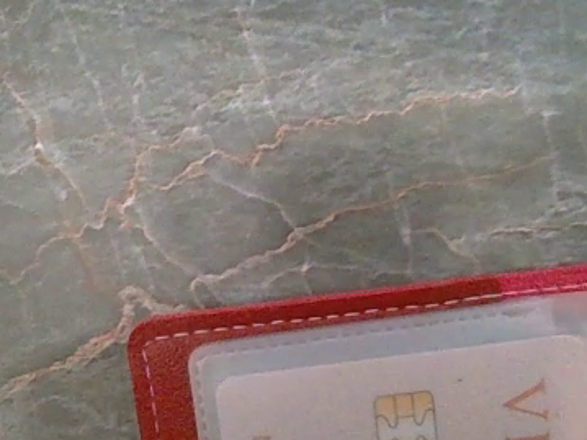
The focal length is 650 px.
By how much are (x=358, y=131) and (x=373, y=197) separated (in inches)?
0.41

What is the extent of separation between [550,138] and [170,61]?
59mm

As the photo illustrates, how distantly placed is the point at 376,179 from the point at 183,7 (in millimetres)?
41

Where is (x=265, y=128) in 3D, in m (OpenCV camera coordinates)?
(-0.005, -0.014, 0.103)

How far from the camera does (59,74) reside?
0.346ft

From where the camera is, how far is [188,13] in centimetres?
10.4

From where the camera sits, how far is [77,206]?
0.346ft

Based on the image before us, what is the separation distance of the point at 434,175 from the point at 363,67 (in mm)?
20

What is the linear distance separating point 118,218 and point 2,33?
36 mm

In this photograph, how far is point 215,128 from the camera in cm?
10.4

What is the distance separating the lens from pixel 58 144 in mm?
106

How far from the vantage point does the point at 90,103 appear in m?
0.105

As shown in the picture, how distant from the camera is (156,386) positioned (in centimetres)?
10.5

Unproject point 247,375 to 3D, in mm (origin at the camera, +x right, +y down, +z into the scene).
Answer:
(-8, 25, 104)

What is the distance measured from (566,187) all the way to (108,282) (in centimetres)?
7.3

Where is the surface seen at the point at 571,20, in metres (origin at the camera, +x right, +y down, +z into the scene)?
(0.041, -0.029, 0.099)

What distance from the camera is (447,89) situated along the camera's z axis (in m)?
0.101

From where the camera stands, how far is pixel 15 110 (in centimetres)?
10.6
